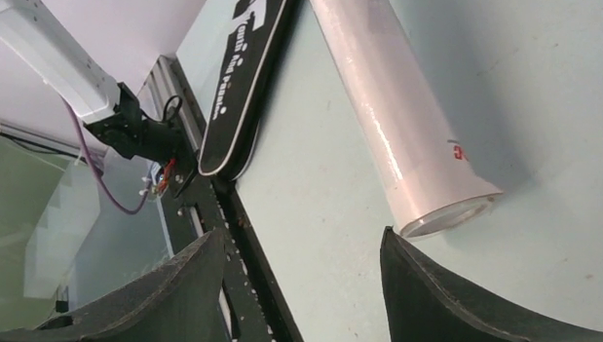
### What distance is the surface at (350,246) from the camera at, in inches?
15.5 inches.

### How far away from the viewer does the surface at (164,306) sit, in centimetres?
8.5 centimetres.

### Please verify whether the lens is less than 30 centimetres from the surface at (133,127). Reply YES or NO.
NO.

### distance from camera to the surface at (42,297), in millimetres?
973 millimetres.

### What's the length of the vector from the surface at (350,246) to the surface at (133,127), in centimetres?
41.2 centimetres.

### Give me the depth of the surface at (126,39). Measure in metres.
0.890 metres.

